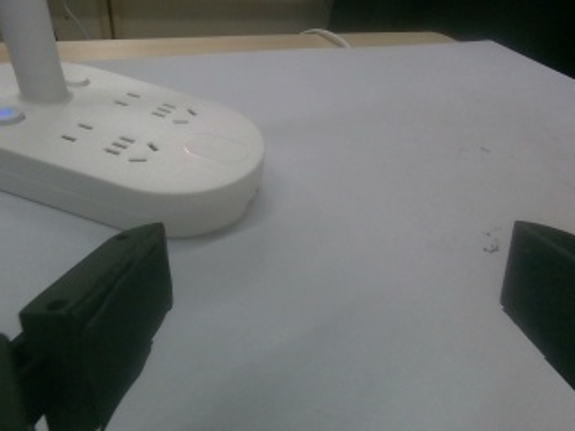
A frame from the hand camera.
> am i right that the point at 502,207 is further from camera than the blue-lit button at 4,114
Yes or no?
Yes.
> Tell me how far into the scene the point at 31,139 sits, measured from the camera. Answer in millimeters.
191 mm.
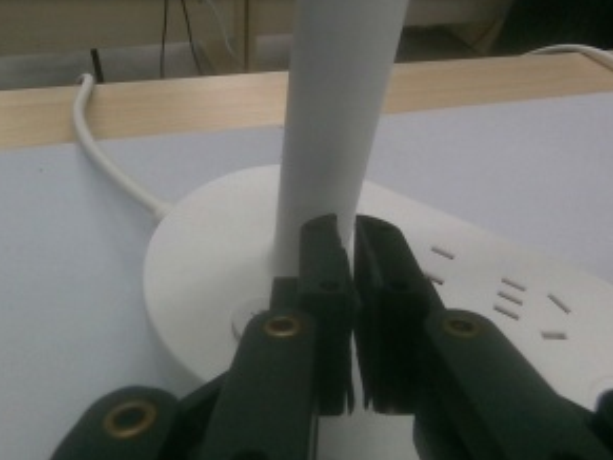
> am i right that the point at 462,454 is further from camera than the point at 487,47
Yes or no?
No.
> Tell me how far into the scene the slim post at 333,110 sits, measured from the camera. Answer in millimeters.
98 mm.
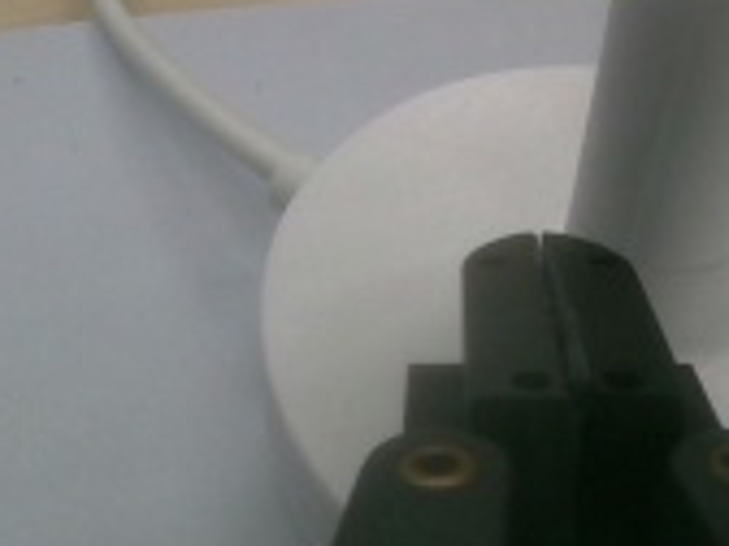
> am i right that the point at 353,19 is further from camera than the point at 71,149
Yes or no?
Yes.
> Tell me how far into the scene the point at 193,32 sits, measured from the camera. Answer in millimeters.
217 mm.
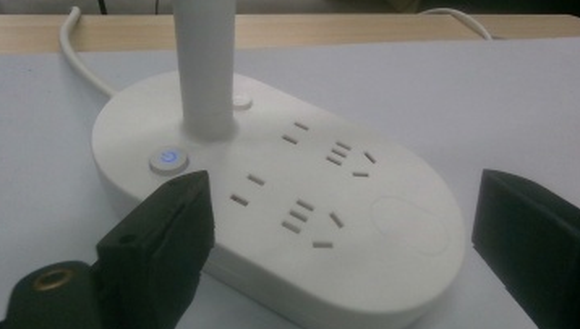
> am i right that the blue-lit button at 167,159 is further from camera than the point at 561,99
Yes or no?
No.
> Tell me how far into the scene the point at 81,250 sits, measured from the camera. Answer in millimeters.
154 mm.
